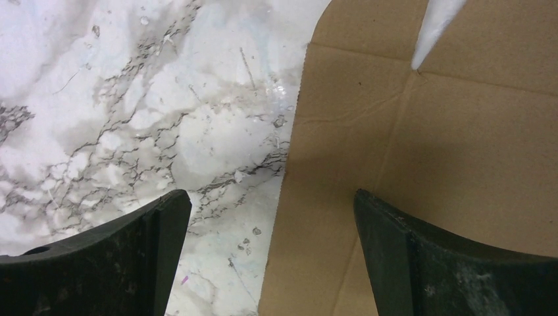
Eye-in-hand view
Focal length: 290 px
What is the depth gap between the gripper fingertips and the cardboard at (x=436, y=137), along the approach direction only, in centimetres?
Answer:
1.1 centimetres
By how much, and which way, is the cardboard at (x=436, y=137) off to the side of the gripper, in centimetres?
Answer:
7.8 centimetres right
